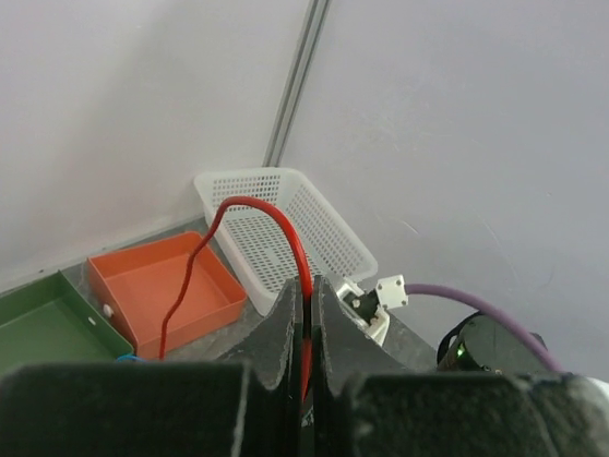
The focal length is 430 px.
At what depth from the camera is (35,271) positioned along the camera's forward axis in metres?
0.722

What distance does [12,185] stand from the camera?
605 millimetres

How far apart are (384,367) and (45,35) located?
63.1 cm

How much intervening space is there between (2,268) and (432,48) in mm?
784

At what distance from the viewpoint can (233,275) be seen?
2.704ft

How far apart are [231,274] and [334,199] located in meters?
0.284

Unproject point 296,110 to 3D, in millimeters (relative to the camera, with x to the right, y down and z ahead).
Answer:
(-17, -258, 941)

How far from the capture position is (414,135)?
2.569 ft

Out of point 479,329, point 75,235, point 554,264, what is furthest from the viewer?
point 75,235

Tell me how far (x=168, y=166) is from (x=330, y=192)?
34.7cm

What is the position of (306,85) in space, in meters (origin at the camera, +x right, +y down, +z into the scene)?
(0.004, -0.301, 0.903)

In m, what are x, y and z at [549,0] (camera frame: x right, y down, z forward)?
(0.345, -0.321, 0.591)

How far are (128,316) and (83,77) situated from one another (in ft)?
1.198

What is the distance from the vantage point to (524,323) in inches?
29.71

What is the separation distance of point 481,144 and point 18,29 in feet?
2.194

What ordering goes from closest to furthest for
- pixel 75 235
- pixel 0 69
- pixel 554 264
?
pixel 0 69 < pixel 554 264 < pixel 75 235

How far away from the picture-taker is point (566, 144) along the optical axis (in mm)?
629

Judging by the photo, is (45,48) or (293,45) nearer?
(45,48)

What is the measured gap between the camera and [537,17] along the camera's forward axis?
0.606 meters

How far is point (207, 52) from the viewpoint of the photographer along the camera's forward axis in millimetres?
710

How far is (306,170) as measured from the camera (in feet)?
3.204

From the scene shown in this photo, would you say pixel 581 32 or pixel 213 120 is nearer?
pixel 581 32

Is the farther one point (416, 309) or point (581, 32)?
point (416, 309)
